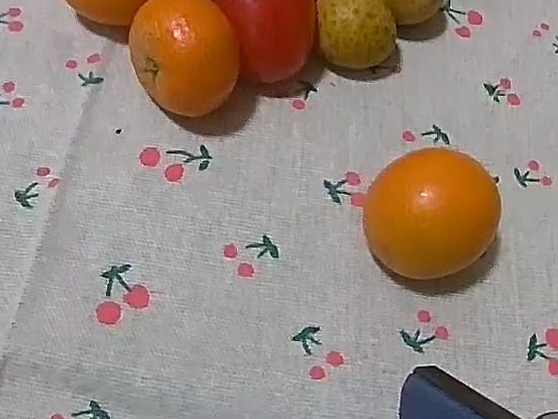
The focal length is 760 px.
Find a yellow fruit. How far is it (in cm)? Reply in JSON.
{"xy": [352, 18], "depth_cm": 20.9}
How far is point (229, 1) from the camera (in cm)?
20.6
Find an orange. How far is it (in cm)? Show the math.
Position in the image: (431, 214)
Opposite edges: (411, 152), (451, 273)
Span in the image = √((451 - 411)² + (273 - 152)²) = 127 px
Physical span ≈ 3.2 cm
Distance = focal length · physical span / span in the image = 760 · 3.2 / 127 = 19.1 cm
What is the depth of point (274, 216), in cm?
20.0
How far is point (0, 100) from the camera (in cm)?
21.6
